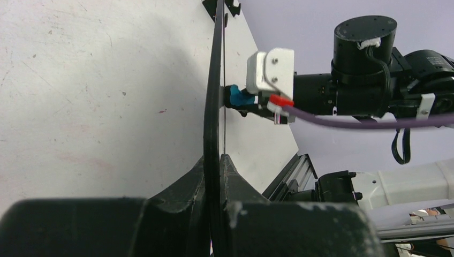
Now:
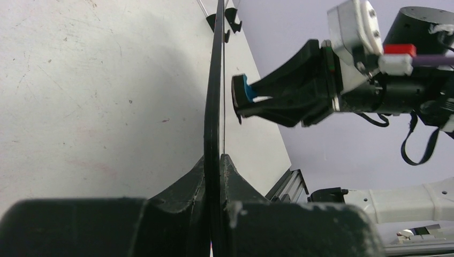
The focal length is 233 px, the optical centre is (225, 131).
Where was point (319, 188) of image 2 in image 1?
[327, 172]
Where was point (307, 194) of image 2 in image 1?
[315, 178]
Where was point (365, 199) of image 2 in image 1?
[374, 181]
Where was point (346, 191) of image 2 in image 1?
[354, 174]
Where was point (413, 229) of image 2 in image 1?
[428, 209]
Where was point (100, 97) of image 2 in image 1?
[91, 90]
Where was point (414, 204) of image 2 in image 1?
[426, 185]
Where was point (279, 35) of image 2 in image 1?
[281, 15]
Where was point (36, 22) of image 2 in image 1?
[17, 15]
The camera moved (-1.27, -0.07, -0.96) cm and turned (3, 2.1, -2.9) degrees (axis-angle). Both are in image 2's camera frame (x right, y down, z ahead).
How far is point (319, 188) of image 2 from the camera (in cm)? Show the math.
Match in image 1: (327, 172)
Lens distortion: small
With the camera's turn undone = (327, 172) rotated by (-3, -2.1, 2.9) degrees = (316, 189)
Shift in x = 316 − 319 = -3 px, too small to triangulate
Depth ≈ 77.0 cm
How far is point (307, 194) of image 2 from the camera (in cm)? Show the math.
Match in image 1: (315, 178)
Lens distortion: small
With the camera's turn undone = (315, 178) rotated by (-3, -2.1, 2.9) degrees = (304, 194)
Shift in x = 304 − 307 = -3 px, too small to triangulate
Depth ≈ 80.9 cm
